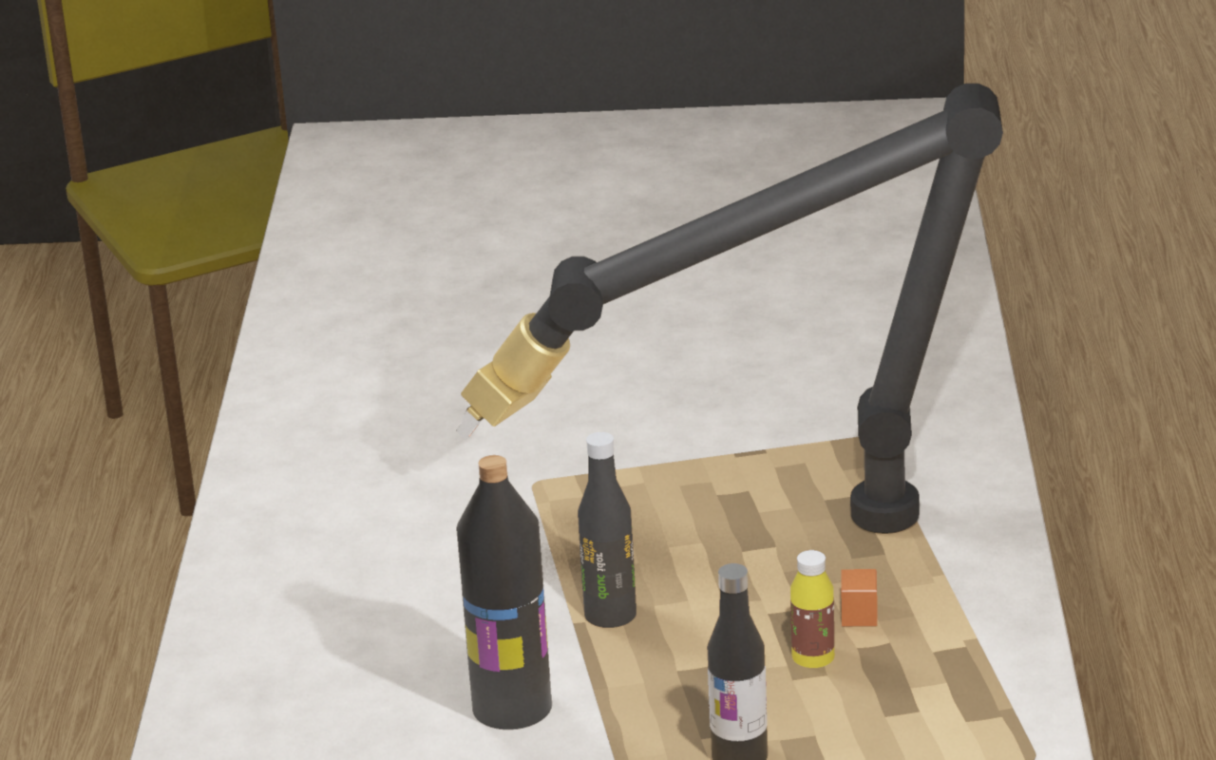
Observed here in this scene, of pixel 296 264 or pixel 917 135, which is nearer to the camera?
pixel 917 135

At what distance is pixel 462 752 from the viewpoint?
324.5 cm

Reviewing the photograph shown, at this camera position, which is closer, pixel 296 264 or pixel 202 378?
pixel 296 264

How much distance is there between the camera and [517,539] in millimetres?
3168

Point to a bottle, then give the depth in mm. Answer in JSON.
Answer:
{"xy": [605, 541], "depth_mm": 3378}

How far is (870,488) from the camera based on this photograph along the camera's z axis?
357.3cm

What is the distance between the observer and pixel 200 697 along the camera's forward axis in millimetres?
3359

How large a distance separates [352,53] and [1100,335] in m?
1.546

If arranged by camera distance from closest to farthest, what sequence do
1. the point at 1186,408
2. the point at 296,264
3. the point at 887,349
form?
the point at 887,349 → the point at 296,264 → the point at 1186,408

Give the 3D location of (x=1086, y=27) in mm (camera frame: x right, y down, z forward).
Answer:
(1045, -771, 6631)

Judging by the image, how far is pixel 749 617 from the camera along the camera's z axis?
312.1 centimetres

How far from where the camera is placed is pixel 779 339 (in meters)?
4.010

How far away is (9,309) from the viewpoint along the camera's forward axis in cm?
572.3

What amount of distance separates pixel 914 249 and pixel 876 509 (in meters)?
0.330

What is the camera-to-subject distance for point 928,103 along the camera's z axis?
4642 millimetres

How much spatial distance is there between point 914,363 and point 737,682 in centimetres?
52.8

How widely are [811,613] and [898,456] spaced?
0.311 m

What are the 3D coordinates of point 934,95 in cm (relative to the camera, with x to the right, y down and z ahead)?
(50.1, -43.7, 465.5)
